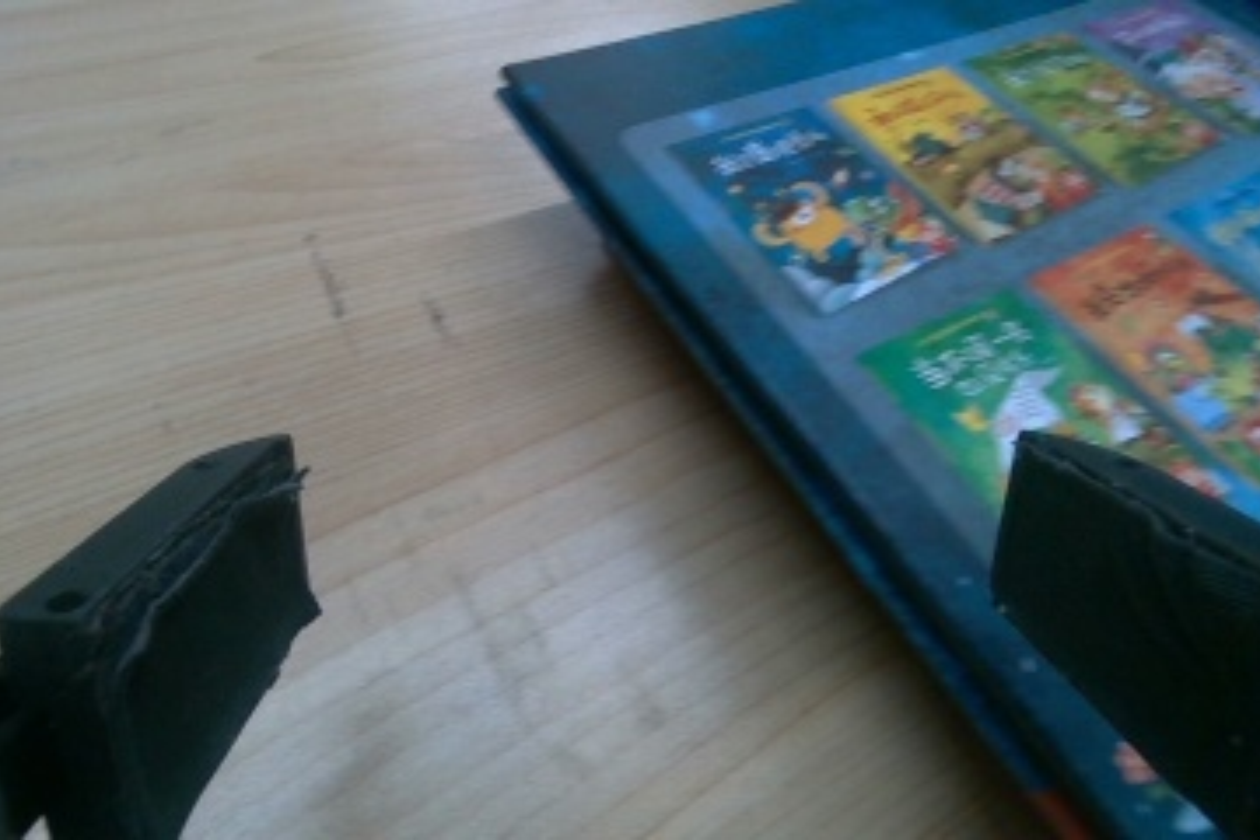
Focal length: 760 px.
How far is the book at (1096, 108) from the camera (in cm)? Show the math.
True size ≈ 5.1 cm
Opposite edges: (1003, 49), (1180, 163)
Size in pixels = √((1180 - 1003)² + (163 - 49)²) = 211 px
Depth = focal length × true size / size in pixels = 760 × 5.1 / 211 = 18.4 cm
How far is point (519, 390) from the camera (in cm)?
17.6
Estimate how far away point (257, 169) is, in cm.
20.6
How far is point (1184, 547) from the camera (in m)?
0.07
